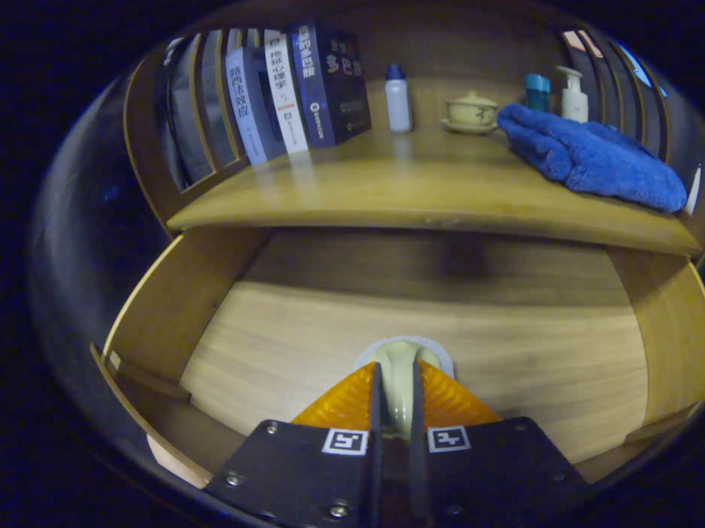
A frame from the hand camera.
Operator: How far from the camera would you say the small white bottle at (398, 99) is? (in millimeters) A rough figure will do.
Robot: 258mm from the camera.
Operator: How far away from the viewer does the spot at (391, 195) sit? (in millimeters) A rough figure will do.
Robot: 149mm, roughly.
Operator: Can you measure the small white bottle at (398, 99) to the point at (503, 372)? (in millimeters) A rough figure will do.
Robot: I'd say 379mm.
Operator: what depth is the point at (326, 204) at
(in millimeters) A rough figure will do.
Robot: About 154mm from the camera.
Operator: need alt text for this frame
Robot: Wrist-camera view of a gripper with orange fingers working in front of a wooden shelf holding assorted household items.
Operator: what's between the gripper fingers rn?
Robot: A glossy pale greenish-white object
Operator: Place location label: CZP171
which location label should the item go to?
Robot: It should go to CZP171.
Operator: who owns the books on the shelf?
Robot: Can't tell from the photo
